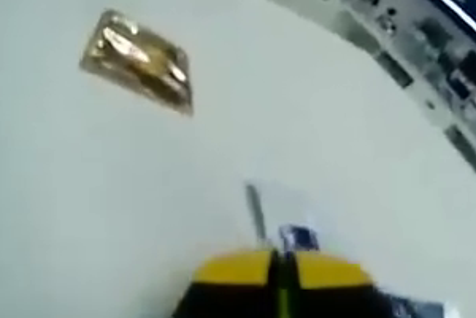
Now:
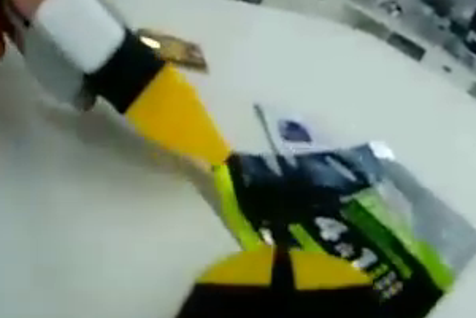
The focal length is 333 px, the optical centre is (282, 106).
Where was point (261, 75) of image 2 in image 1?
[257, 118]
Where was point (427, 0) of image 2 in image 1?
[424, 28]
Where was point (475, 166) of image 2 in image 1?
[465, 263]
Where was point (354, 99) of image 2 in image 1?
[360, 164]
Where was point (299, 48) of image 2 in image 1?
[304, 71]
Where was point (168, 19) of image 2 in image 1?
[153, 1]
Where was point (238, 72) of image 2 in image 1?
[229, 110]
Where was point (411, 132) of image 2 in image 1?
[413, 218]
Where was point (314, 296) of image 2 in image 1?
on the gripper
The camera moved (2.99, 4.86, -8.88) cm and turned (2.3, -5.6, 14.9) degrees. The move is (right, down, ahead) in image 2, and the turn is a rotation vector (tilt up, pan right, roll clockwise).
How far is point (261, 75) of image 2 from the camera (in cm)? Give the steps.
Same point in image 1: (257, 118)
Lens distortion: small
Corrected for the turn = (257, 118) rotated by (-2.3, 5.6, -14.9) degrees = (295, 133)
Disparity in y = 133 - 75 = 58 px
Pixels from centre = 133 - 106 = 27 px
Depth = (focal length × move down - pixels from centre × move ahead) / disparity = (333 × 4.86 - 27 × (-8.88)) / 58 = (1618.38 - (-239.76)) / 58 = 1858.14 / 58 = 32.0 cm
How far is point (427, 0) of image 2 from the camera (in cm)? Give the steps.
Same point in image 1: (424, 28)
Lens distortion: too large to triangulate
Estimated depth ≈ 465.9 cm
